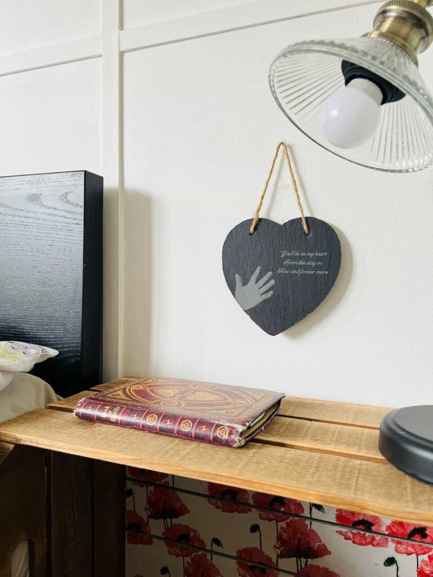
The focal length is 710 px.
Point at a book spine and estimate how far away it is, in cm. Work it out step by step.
Location: (159, 422)
Opposite edges: (75, 407), (242, 439)
Size in pixels = √((242 − 75)² + (439 − 407)²) = 170 px
True size ≈ 15.2 cm
Distance = focal length × true size / size in pixels = 710 × 15.2 / 170 = 63.5 cm
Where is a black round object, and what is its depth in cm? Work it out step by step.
Location: (372, 77)
Opposite edges: (341, 65), (403, 97)
Size in pixels = √((403 − 341)² + (97 − 65)²) = 70 px
True size ≈ 5.1 cm
Distance = focal length × true size / size in pixels = 710 × 5.1 / 70 = 51.7 cm
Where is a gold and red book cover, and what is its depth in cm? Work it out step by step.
Location: (185, 409)
Opposite edges: (77, 404), (274, 413)
Size in pixels = √((274 − 77)² + (413 − 404)²) = 197 px
True size ≈ 18.2 cm
Distance = focal length × true size / size in pixels = 710 × 18.2 / 197 = 65.6 cm
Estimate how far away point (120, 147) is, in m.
0.831
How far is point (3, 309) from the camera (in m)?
0.846
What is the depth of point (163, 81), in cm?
80.7
